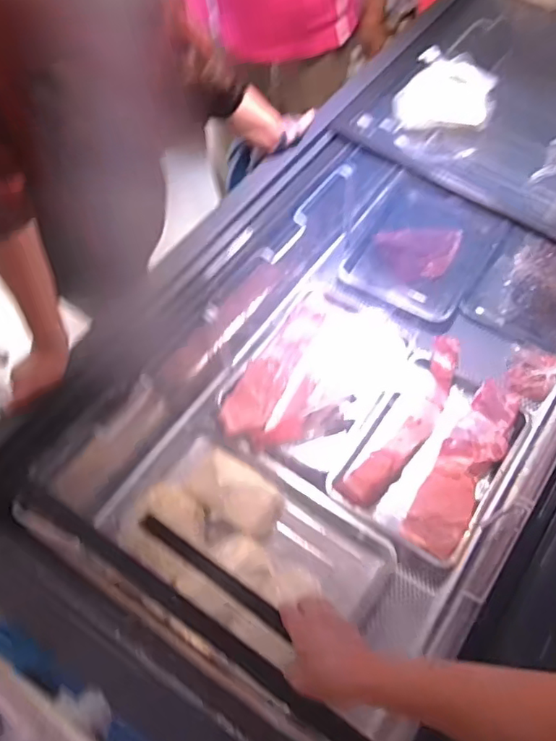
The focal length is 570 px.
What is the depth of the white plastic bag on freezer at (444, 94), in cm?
118.4
